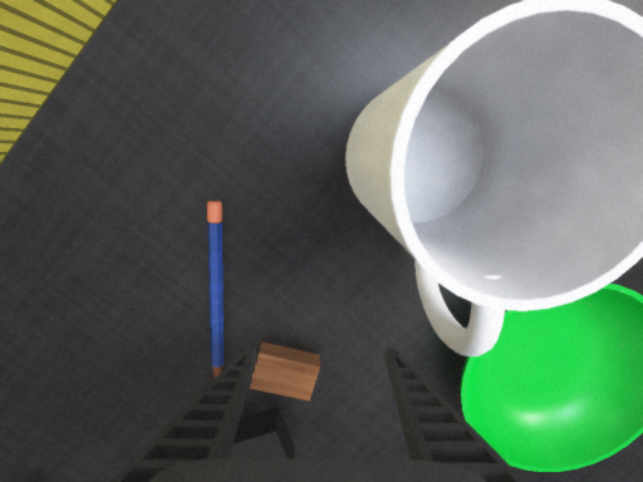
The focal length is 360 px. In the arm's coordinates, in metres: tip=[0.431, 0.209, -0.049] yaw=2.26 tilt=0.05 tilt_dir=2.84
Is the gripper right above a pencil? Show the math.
Pencil: at (215, 284)
Going straight down, the gripper lands at: (318, 310)
Gap right in the image ≈ -0.057 m
Gap up in the image ≈ 0.020 m
Image right, in the arm's axes = (cos(yaw), sin(yaw)) = (cos(2.26), sin(2.26)) = (-0.636, 0.772)
Image up, in the arm's axes = (-sin(yaw), cos(yaw)) = (-0.772, -0.636)
Move = gap right × image right + gap up × image up = -0.057 × (-0.636, 0.772) + 0.020 × (-0.772, -0.636) = (0.021, -0.057) m
Goal = tip + move = (0.431, 0.209) + (0.021, -0.057) = (0.452, 0.152) m
Distance to move = √(0.021² + (-0.057)²) = 0.061 m
Lined up (within 0.02 m)? 0.061 ≥ 0.02, so no
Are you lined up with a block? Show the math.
Block: at (285, 372)
Going straight down, the gripper lands at: (318, 310)
Gap right in the image ≈ -0.019 m
Gap up in the image ≈ -0.032 m
Image right, in the arm's axes = (cos(yaw), sin(yaw)) = (cos(2.26), sin(2.26)) = (-0.636, 0.772)
Image up, in the arm's axes = (-sin(yaw), cos(yaw)) = (-0.772, -0.636)
Move = gap right × image right + gap up × image up = -0.019 × (-0.636, 0.772) + (-0.032) × (-0.772, -0.636) = (0.037, 0.006) m
Goal = tip + move = (0.431, 0.209) + (0.037, 0.006) = (0.468, 0.215) m
Distance to move = √(0.037² + 0.006²) = 0.037 m
Lined up (within 0.02 m)? 0.037 ≥ 0.02, so no
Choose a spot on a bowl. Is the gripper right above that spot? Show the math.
Bowl: at (560, 382)
Going straight down, the gripper lands at: (318, 310)
Gap right in the image ≈ 0.154 m
Gap up in the image ≈ -0.049 m
Image right, in the arm's axes = (cos(yaw), sin(yaw)) = (cos(2.26), sin(2.26)) = (-0.636, 0.772)
Image up, in the arm's axes = (-sin(yaw), cos(yaw)) = (-0.772, -0.636)
Move = gap right × image right + gap up × image up = 0.154 × (-0.636, 0.772) + (-0.049) × (-0.772, -0.636) = (-0.060, 0.150) m
Goal = tip + move = (0.431, 0.209) + (-0.060, 0.150) = (0.371, 0.359) m
Distance to move = √((-0.060)² + 0.150²) = 0.162 m
Lined up (within 0.02 m)? 0.162 ≥ 0.02, so no
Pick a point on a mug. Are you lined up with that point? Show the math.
Mug: at (513, 162)
Going straight down, the gripper lands at: (318, 310)
Gap right in the image ≈ 0.088 m
Gap up in the image ≈ 0.088 m
Image right, in the arm's axes = (cos(yaw), sin(yaw)) = (cos(2.26), sin(2.26)) = (-0.636, 0.772)
Image up, in the arm's axes = (-sin(yaw), cos(yaw)) = (-0.772, -0.636)
Move = gap right × image right + gap up × image up = 0.088 × (-0.636, 0.772) + 0.088 × (-0.772, -0.636) = (-0.124, 0.012) m
Goal = tip + move = (0.431, 0.209) + (-0.124, 0.012) = (0.307, 0.221) m
Distance to move = √((-0.124)² + 0.012²) = 0.125 m
Lined up (within 0.02 m)? 0.125 ≥ 0.02, so no
